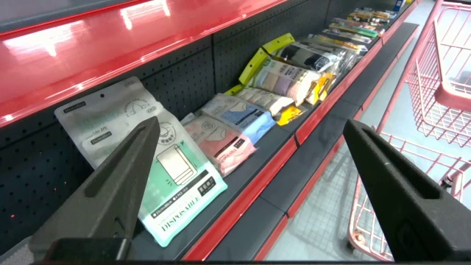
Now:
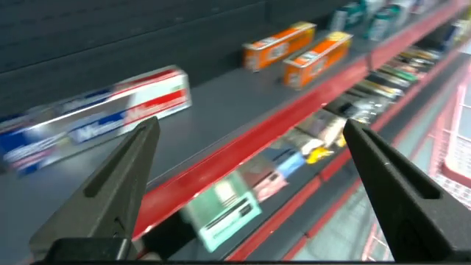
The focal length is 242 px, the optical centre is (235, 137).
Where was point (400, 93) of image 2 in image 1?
[365, 49]
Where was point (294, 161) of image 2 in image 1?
[262, 123]
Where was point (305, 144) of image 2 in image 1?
[272, 103]
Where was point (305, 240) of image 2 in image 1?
[285, 221]
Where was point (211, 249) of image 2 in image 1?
[164, 244]
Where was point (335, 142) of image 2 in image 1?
[307, 99]
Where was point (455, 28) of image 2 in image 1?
out of view
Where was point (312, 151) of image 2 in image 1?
[282, 110]
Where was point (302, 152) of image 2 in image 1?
[270, 113]
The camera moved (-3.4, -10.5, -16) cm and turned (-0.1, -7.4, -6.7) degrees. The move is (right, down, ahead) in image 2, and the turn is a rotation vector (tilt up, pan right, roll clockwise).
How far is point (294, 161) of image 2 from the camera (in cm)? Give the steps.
Same point in image 1: (262, 123)
Lens distortion: small
Corrected for the turn = (262, 123) rotated by (0.1, 7.4, 6.7) degrees = (296, 127)
Parallax in y = 127 - 161 = -34 px
Pixels from centre = 127 - 137 = -10 px
Depth = (focal length · move down - pixels from centre · move ahead) / parallax = (242 · (-10.5) - (-10) · (-16)) / (-34) = (-2541 - 160) / (-34) = -2701 / (-34) = 79.4 cm
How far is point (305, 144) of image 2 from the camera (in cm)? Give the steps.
Same point in image 1: (272, 103)
Lens distortion: small
Corrected for the turn = (272, 103) rotated by (0.1, 7.4, 6.7) degrees = (309, 108)
Parallax in y = 108 - 144 = -36 px
Pixels from centre = 108 - 137 = -29 px
Depth = (focal length · move down - pixels from centre · move ahead) / parallax = (242 · (-10.5) - (-29) · (-16)) / (-36) = (-2541 - 464) / (-36) = -3005 / (-36) = 83.5 cm
